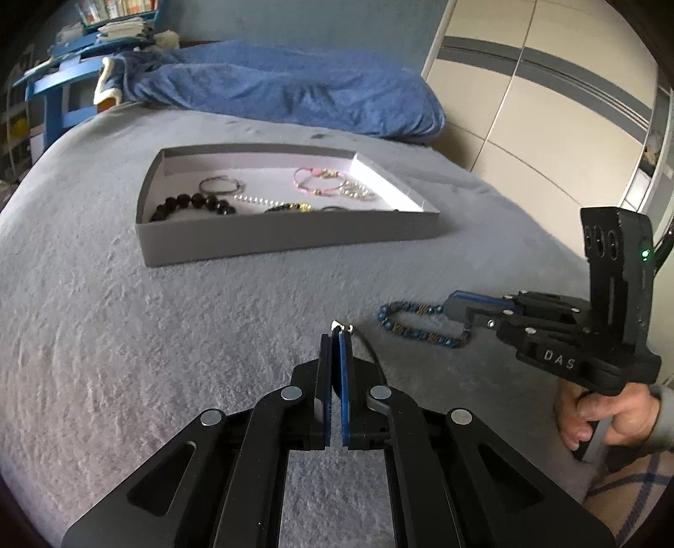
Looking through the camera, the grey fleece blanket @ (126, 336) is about 109 millimetres away.
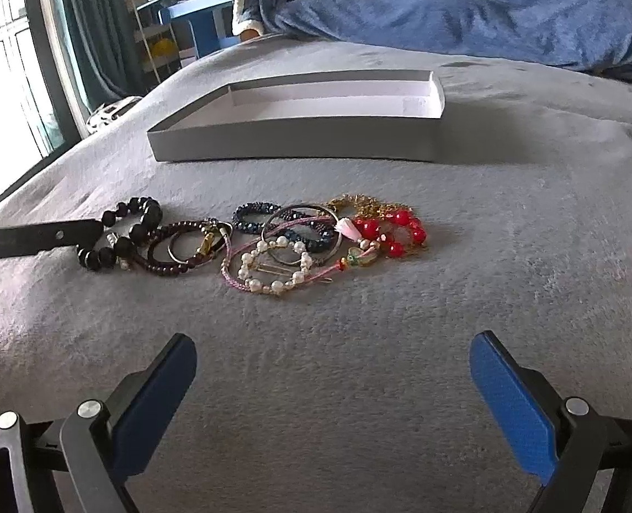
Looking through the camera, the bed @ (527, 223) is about 184 millimetres away.
